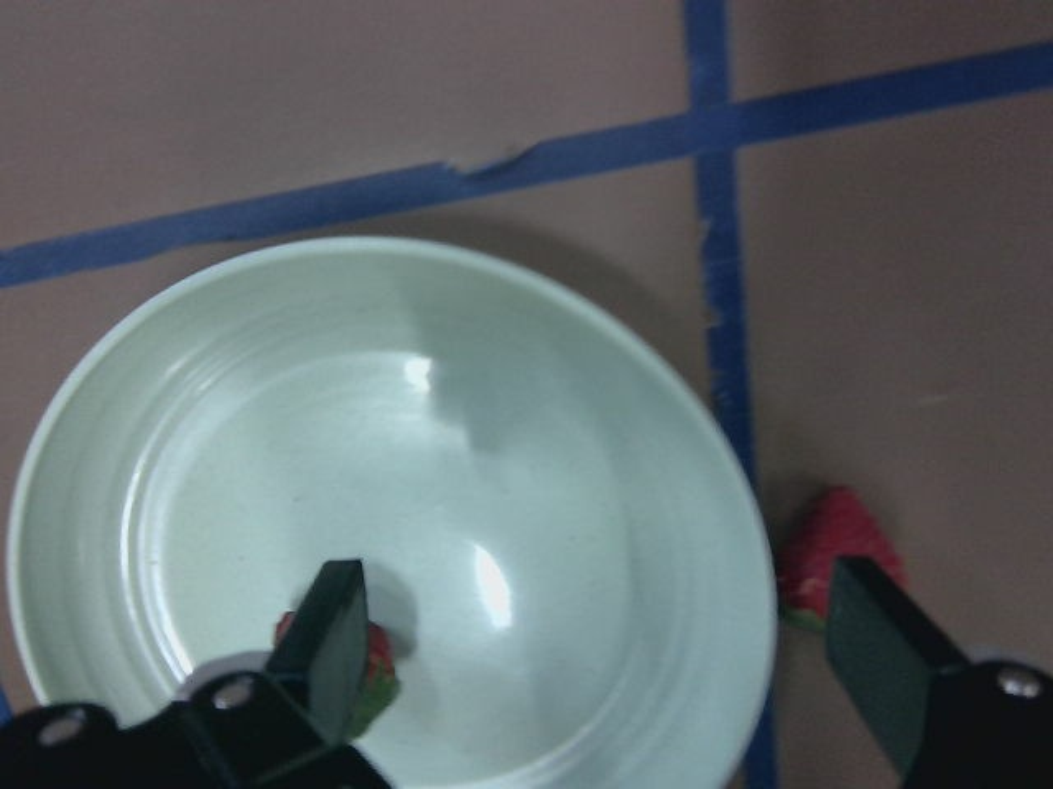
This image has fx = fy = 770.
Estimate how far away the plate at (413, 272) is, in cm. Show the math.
True span ≈ 18.5 cm
Edge pixels: (39, 424), (775, 602)
Apparent span = √((775 - 39)² + (602 - 424)²) = 757 px
Depth = focal length × true span / apparent span = 770 × 18.5 / 757 = 18.8 cm
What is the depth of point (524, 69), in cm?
17.9
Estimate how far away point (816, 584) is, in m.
0.182
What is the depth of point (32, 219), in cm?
19.9
